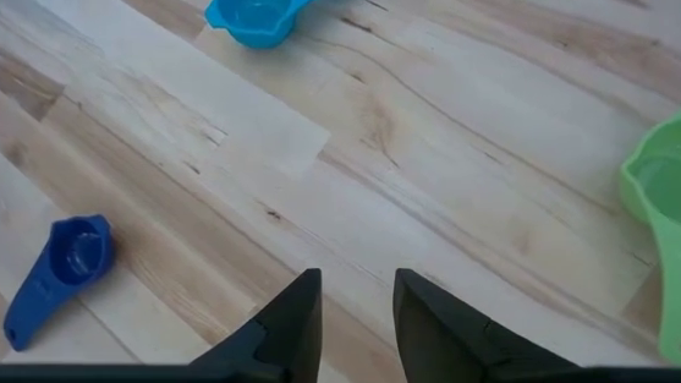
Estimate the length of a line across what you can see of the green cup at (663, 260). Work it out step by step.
Actual size ≈ 12.6 cm
Edge pixels: (663, 122), (663, 356)
Size in pixels = 356 - 122 = 234 px
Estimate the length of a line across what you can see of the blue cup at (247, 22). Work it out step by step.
Actual size ≈ 6.3 cm
Edge pixels: (208, 22), (294, 22)
Size in pixels = 294 - 208 = 86 px
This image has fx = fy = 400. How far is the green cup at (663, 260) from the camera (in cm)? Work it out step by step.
Distance from the camera = focal length · actual size / size in pixels = 400 · 12.6 / 234 = 21.5 cm
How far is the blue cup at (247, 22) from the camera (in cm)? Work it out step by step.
Distance from the camera = focal length · actual size / size in pixels = 400 · 6.3 / 86 = 29.3 cm
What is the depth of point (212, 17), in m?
0.29
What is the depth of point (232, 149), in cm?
30.4
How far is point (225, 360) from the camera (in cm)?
6.0
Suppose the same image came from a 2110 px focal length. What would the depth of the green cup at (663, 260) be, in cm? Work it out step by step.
Distance from the camera = focal length · actual size / size in pixels = 2110 · 12.6 / 234 = 113.6 cm
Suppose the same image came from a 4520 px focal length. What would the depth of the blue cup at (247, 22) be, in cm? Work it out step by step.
Distance from the camera = focal length · actual size / size in pixels = 4520 · 6.3 / 86 = 331.1 cm
